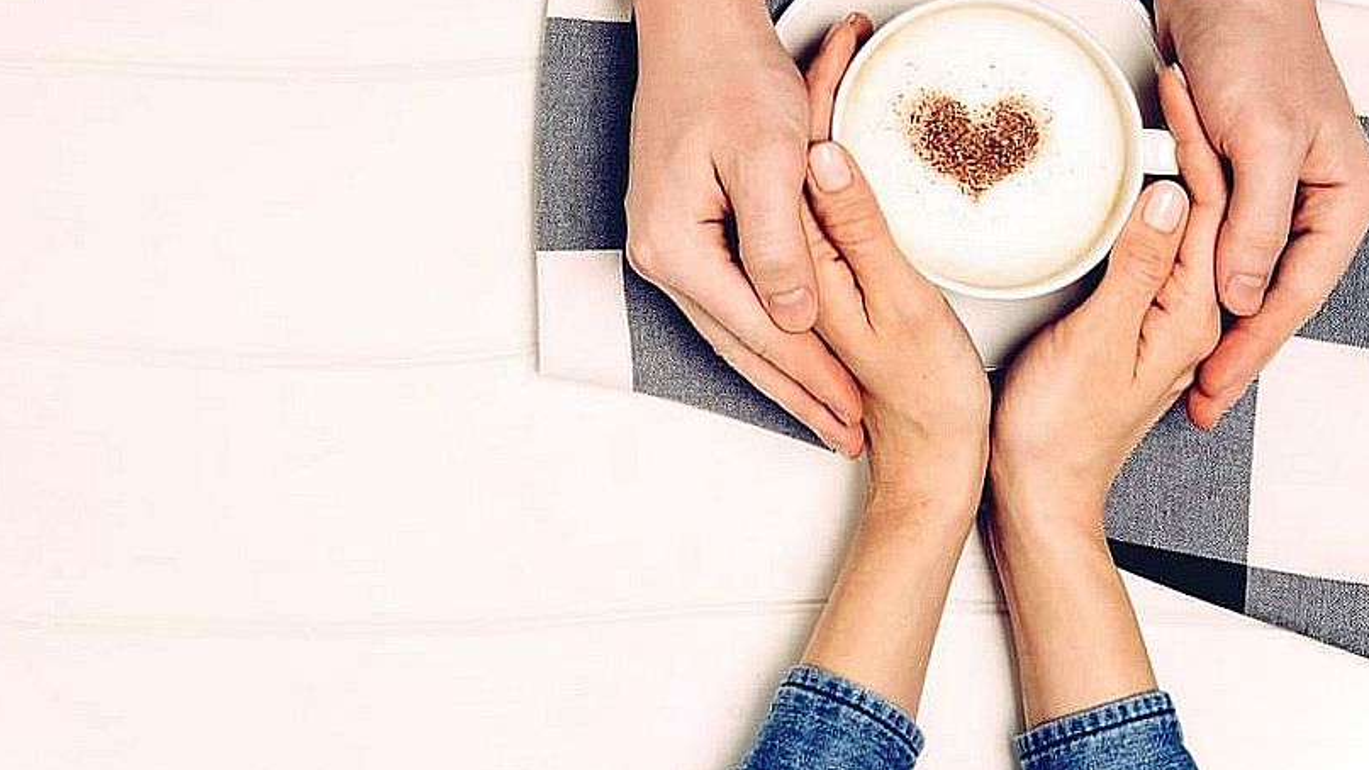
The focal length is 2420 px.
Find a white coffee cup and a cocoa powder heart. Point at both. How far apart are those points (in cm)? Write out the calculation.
White coffee cup: at (1127, 112), depth ≈ 82.1 cm
Cocoa powder heart: at (974, 138), depth ≈ 82.2 cm
Difference in the image plane ≈ 5.2 cm
Depth difference = 82.2 - 82.1 = 0.1 cm
Distance = sqrt(difference in the image plane^2 + depth difference^2) = sqrt(5.2^2 + 0.1^2) = 5.2 cm
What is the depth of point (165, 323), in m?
0.91
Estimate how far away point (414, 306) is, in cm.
90.3
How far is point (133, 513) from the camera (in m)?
0.90
